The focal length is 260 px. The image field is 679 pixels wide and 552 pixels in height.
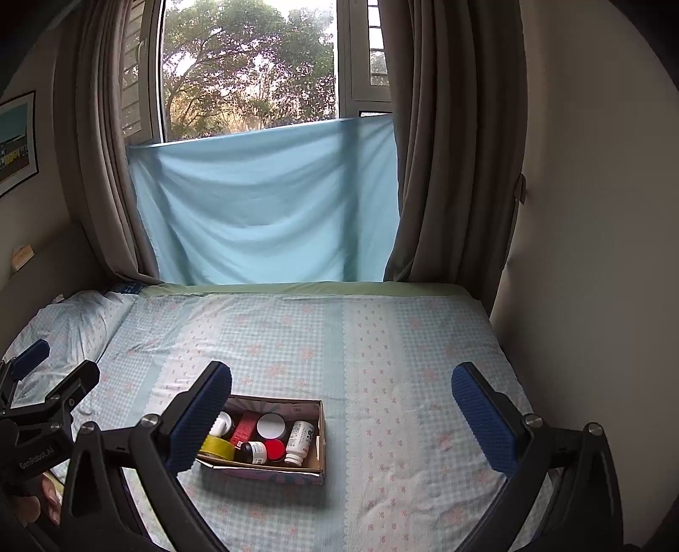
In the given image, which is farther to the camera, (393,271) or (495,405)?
(393,271)

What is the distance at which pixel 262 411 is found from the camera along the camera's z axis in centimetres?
55.5

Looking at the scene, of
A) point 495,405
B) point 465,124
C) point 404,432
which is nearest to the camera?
point 495,405

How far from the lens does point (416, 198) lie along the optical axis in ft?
2.685

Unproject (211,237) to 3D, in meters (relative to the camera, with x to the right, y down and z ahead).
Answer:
(-0.611, -0.246, 1.112)

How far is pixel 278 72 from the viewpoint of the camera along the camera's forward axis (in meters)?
0.771

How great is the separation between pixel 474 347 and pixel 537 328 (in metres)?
0.263

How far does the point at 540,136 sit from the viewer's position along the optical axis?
55.8cm

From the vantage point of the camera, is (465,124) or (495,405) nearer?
(495,405)

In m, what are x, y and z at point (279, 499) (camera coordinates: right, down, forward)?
(-0.131, 0.451, 0.413)

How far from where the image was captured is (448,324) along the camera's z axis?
80.9cm

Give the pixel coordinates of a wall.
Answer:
(594,255)

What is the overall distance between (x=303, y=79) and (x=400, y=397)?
1.183 metres

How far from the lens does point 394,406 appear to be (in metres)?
0.603

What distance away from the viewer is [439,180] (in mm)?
758

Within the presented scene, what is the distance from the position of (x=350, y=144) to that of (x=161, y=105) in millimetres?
960

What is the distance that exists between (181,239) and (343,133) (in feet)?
3.039

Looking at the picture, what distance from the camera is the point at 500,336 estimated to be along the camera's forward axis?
93.7cm
